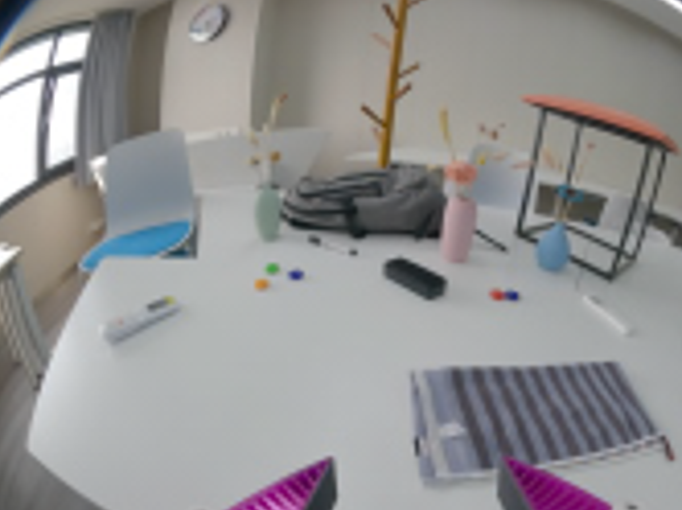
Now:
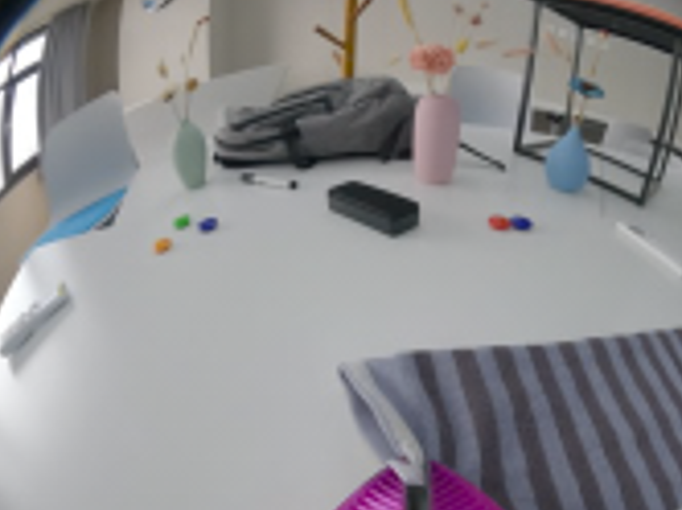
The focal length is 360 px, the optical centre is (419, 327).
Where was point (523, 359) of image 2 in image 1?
[508, 374]
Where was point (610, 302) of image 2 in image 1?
[565, 348]
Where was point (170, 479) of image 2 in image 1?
[307, 419]
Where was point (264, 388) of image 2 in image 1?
[363, 377]
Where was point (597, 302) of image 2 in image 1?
[556, 347]
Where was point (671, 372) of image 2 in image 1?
[597, 387]
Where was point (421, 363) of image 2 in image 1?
[454, 373]
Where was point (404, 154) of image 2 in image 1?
[433, 234]
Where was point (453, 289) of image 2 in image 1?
[467, 335]
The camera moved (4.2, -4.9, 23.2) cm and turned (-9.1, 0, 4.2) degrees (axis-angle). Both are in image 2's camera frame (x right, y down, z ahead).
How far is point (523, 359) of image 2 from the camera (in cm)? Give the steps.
In image 1: (508, 374)
Lens distortion: small
Without the rotation = (508, 374) rotated by (9.1, 0, -4.2) degrees = (509, 310)
Disparity in y = 310 - 359 = -49 px
Pixels from centre = 310 - 327 = -17 px
Depth = (focal length * move down - pixels from centre * move ahead) / disparity = (360 * (-4.9) - (-17) * 23.2) / (-49) = (-1764 - (-394.4)) / (-49) = -1369.6 / (-49) = 28.0 cm
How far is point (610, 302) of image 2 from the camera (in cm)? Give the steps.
In image 1: (565, 348)
Lens distortion: too large to triangulate
Estimated depth ~ 35.8 cm
